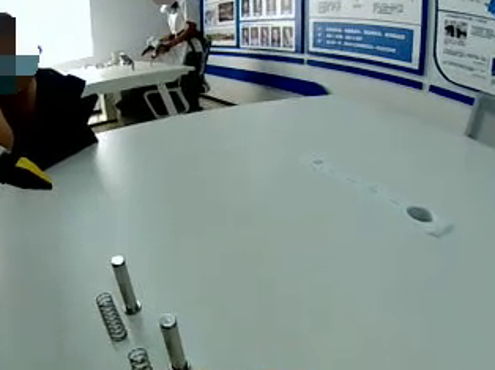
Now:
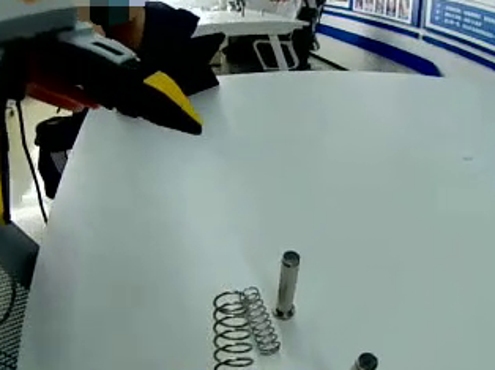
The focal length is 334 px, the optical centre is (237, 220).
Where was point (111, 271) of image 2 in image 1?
[11, 305]
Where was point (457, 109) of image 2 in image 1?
[323, 123]
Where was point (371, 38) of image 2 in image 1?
[258, 71]
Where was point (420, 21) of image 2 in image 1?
[303, 46]
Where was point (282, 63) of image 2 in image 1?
[172, 109]
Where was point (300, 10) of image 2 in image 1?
[186, 55]
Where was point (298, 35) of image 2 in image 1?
[186, 80]
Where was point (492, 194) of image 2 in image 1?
[345, 190]
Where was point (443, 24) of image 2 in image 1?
[326, 45]
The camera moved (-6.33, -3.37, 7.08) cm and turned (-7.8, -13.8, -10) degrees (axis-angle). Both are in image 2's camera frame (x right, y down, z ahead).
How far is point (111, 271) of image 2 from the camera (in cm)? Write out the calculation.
Match in image 1: (11, 305)
Lens distortion: too large to triangulate
Depth ≈ 27.4 cm
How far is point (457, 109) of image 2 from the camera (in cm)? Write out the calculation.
Match in image 1: (323, 123)
Lens distortion: too large to triangulate
Depth ≈ 62.2 cm
